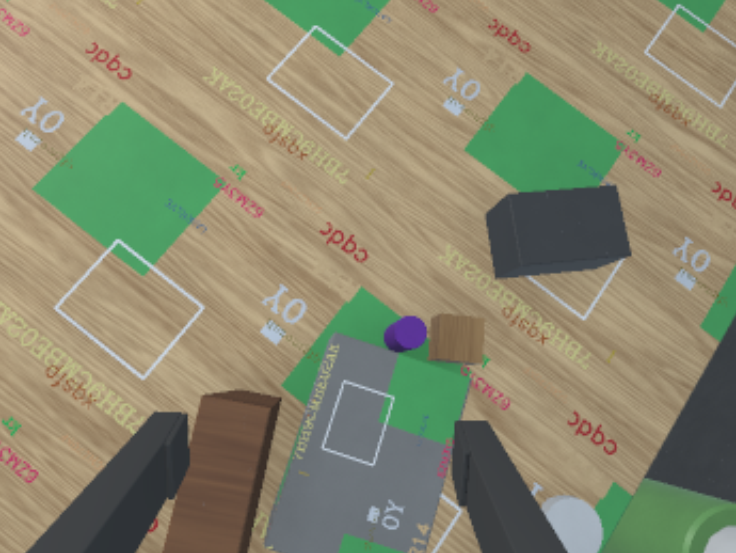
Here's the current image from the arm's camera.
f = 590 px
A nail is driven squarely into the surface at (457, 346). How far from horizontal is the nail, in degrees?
90°
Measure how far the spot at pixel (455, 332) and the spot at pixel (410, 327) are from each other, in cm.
4cm
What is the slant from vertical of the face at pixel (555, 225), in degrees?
90°
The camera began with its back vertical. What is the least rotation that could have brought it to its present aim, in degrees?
78°
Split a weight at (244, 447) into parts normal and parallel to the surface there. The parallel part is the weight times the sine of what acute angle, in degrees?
0°
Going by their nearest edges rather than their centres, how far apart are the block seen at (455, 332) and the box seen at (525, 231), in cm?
4cm
